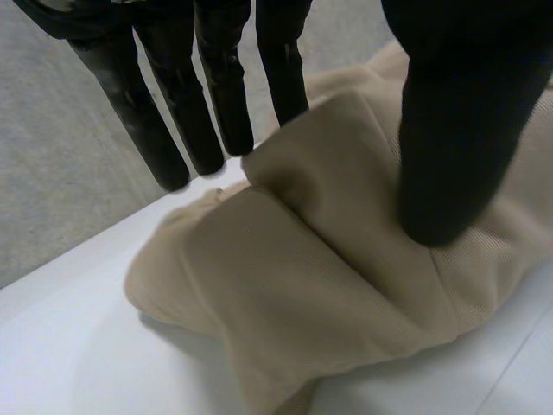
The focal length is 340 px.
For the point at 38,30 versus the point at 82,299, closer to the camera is the point at 82,299.
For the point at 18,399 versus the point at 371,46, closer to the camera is the point at 18,399.
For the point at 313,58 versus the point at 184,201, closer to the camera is the point at 184,201.
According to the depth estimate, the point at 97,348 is 0.308 metres from the camera.
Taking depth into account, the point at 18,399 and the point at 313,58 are 0.704 metres apart.
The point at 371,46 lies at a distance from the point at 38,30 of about 0.653 metres.
